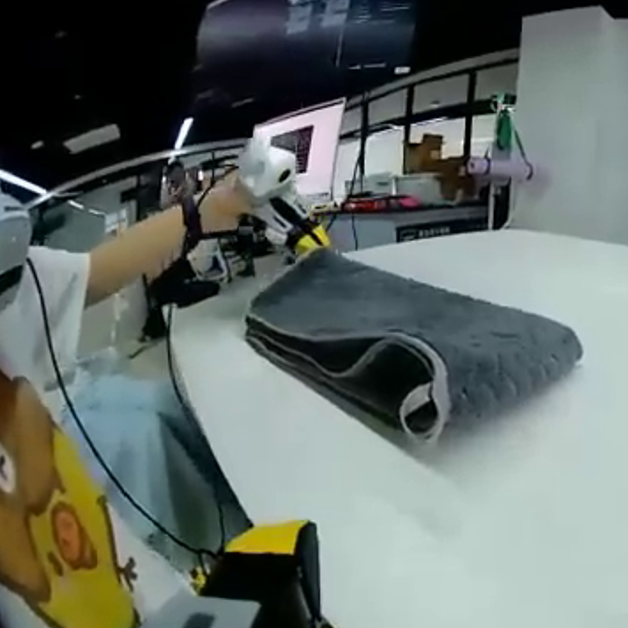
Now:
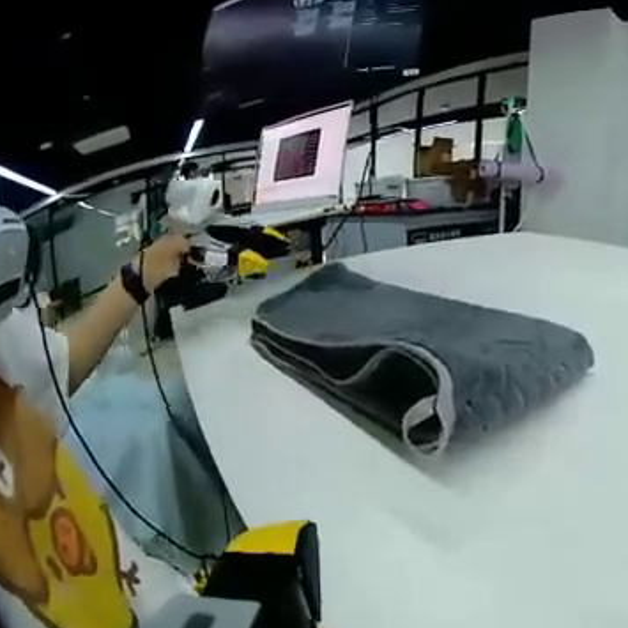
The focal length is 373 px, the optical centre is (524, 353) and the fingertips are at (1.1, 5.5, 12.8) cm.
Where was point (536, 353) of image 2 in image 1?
[527, 346]
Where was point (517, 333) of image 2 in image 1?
[509, 327]
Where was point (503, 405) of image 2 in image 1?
[496, 394]
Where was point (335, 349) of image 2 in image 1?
[329, 342]
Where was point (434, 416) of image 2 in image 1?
[430, 403]
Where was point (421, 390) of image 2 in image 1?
[417, 378]
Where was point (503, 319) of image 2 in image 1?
[495, 313]
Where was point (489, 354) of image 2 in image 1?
[481, 347]
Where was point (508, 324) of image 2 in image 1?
[500, 318]
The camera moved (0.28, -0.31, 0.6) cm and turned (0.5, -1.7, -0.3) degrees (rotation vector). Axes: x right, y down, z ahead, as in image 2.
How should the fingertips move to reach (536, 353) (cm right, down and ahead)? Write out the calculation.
Same point in image 1: (527, 346)
Lens distortion: small
Without the rotation = (527, 346) rotated by (-0.5, 1.7, 0.3) degrees = (538, 349)
Parallax in y = 349 − 353 = -4 px, too small to triangulate
Estimated depth ≈ 26.8 cm
Right of the camera = (x − centre x) × depth ÷ focal length = (536 − 524) × 26.8 ÷ 373 = 0.9 cm
Down from the camera = (y − centre y) × depth ÷ focal length = (353 − 353) × 26.8 ÷ 373 = 0.0 cm
Offset = (right, down, depth) − fingertips = (0.9, 0.0, 26.8) − (1.1, 5.5, 12.8) = (-0.2, -5.5, 14.0) cm
Between the fingers? no
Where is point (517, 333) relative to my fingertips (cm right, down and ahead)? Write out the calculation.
Same point in image 1: (509, 327)
Lens distortion: small
Without the rotation = (509, 327) rotated by (-0.5, 1.7, 0.3) degrees = (520, 330)
Parallax in x = 520 − 517 = 3 px, too small to triangulate
Estimated depth ≈ 29.6 cm
Right of the camera = (x − centre x) × depth ÷ focal length = (517 − 524) × 29.6 ÷ 373 = -0.6 cm
Down from the camera = (y − centre y) × depth ÷ focal length = (333 − 353) × 29.6 ÷ 373 = -1.6 cm
Offset = (right, down, depth) − fingertips = (-0.6, -1.6, 29.6) − (1.1, 5.5, 12.8) = (-1.7, -7.1, 16.8) cm
Between the fingers? no
